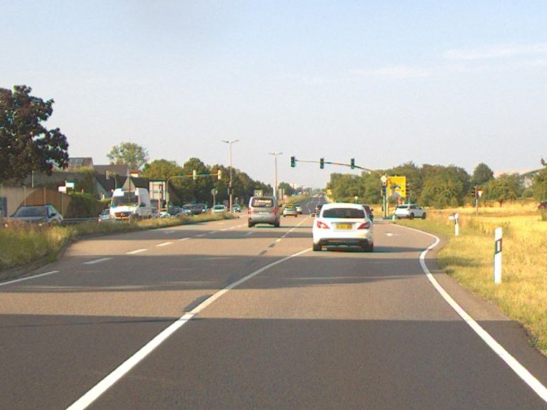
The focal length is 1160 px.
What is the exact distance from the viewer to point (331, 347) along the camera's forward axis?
12175mm

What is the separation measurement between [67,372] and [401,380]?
2.99 meters

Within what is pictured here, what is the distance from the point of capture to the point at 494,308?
54.2 ft

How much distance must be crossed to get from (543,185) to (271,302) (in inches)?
2136

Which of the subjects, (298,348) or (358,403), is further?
(298,348)

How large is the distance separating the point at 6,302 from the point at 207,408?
357 inches

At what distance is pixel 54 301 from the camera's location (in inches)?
688

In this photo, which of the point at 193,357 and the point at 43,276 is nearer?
the point at 193,357

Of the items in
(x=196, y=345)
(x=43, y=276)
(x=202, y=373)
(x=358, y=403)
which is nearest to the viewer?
(x=358, y=403)

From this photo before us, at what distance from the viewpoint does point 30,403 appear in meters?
8.91

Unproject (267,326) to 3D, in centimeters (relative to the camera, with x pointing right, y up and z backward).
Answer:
(-7, -142, -1426)

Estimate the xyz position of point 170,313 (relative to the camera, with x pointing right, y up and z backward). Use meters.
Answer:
(-1.37, -1.40, -15.77)

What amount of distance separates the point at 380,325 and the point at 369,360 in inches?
132

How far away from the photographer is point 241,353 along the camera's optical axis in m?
11.7

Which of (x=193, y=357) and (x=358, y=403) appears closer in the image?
(x=358, y=403)

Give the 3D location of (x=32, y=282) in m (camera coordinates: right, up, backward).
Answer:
(-4.36, -1.33, -21.48)

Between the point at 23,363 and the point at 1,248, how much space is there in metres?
14.9

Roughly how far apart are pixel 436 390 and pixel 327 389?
2.94ft

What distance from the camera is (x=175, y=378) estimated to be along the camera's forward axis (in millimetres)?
10141

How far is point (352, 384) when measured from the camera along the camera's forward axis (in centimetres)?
972

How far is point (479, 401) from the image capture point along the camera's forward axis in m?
8.85

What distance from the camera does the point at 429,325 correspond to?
14.3 meters

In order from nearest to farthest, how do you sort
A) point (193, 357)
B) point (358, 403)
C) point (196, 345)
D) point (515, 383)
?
point (358, 403) < point (515, 383) < point (193, 357) < point (196, 345)
